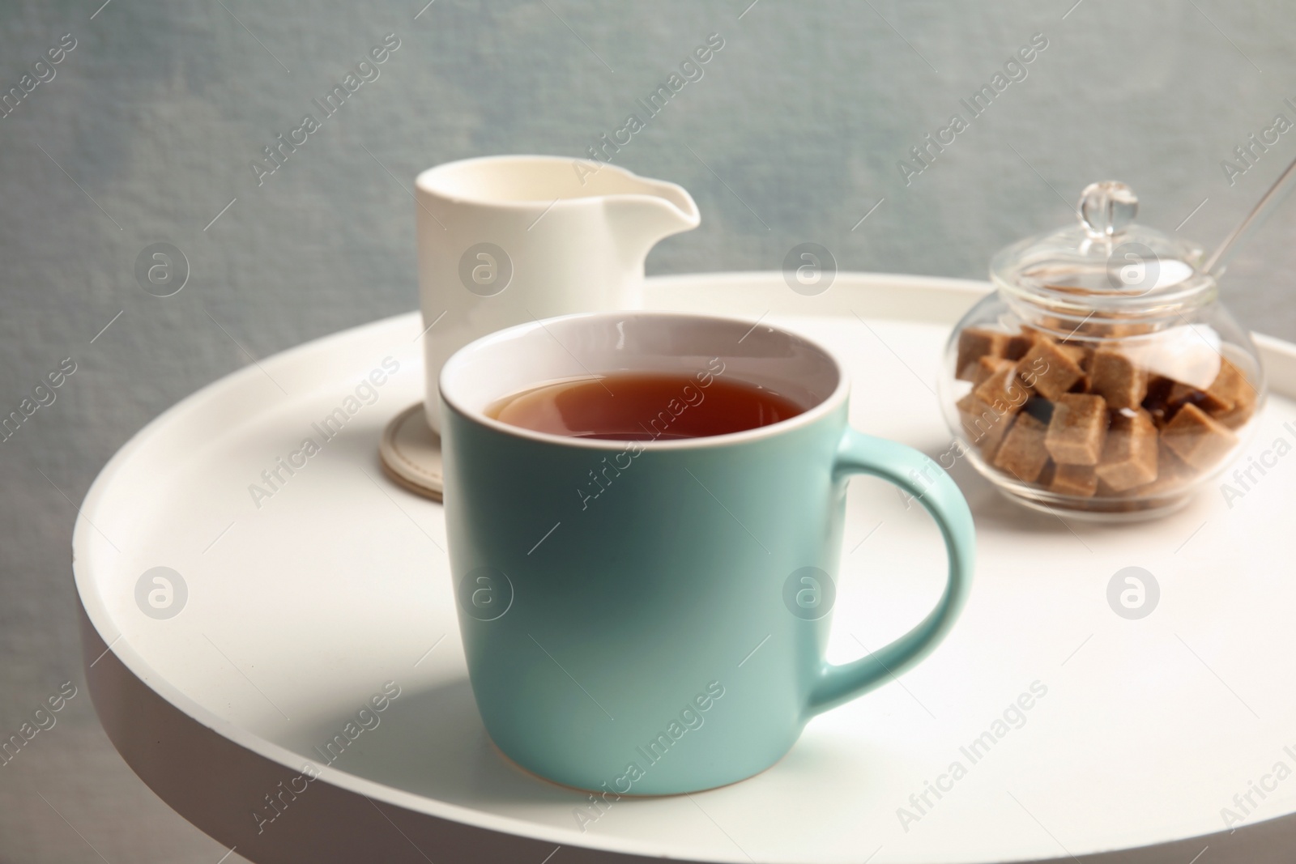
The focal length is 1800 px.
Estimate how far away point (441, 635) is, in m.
0.48
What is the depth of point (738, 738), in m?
0.41
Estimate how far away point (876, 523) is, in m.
0.55
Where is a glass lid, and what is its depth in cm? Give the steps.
Position in the image: (1105, 261)
Edge pixels: (993, 258), (1200, 263)
Apparent size = sqrt((1200 - 993)**2 + (263 - 258)**2) = 207 px
Physical size ~ 6.2 cm
Depth = focal length * physical size / apparent size = 1800 * 6.2 / 207 = 53.9 cm
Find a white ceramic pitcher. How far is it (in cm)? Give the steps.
Position in the image: (531, 244)
Edge pixels: (420, 285), (684, 192)
Apparent size = sqrt((684 - 420)**2 + (285 - 192)**2) = 280 px
Physical size ~ 8.7 cm
Depth = focal length * physical size / apparent size = 1800 * 8.7 / 280 = 55.9 cm
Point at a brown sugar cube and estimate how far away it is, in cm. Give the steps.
Position in the image: (1129, 453)
Edge pixels: (1119, 491), (1138, 410)
Apparent size = sqrt((1138 - 1119)**2 + (491 - 410)**2) = 83 px
Physical size ~ 2.4 cm
Depth = focal length * physical size / apparent size = 1800 * 2.4 / 83 = 52.0 cm
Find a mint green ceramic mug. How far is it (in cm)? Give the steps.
Position in the image: (662, 557)
Edge pixels: (445, 449), (896, 674)
Apparent size = sqrt((896 - 445)**2 + (674 - 449)**2) = 504 px
Physical size ~ 11.3 cm
Depth = focal length * physical size / apparent size = 1800 * 11.3 / 504 = 40.4 cm
